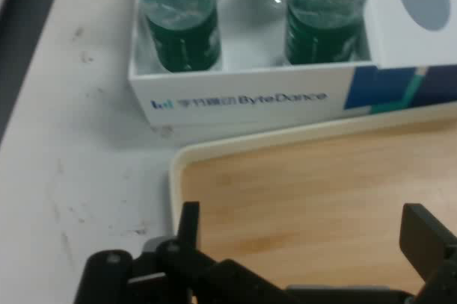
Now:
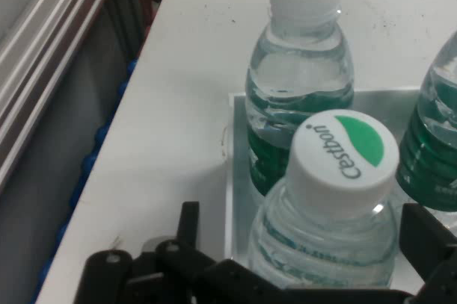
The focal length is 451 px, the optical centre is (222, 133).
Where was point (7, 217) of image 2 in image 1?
[5, 51]
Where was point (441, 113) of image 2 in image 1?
out of view
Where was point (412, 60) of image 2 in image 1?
out of view
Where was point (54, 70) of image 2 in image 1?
out of view
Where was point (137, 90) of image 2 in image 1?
out of view
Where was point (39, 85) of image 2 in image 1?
out of view
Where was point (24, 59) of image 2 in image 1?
out of view
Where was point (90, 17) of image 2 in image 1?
out of view
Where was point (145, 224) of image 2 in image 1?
[98, 19]
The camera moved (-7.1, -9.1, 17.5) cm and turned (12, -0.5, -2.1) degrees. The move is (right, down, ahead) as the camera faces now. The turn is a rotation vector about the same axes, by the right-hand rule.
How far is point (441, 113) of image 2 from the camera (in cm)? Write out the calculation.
Same point in image 1: out of view, so can't triangulate
Depth by eye ~ 24.1 cm
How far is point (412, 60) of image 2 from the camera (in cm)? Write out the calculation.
Same point in image 1: out of view, so can't triangulate
Depth by eye ~ 42.5 cm
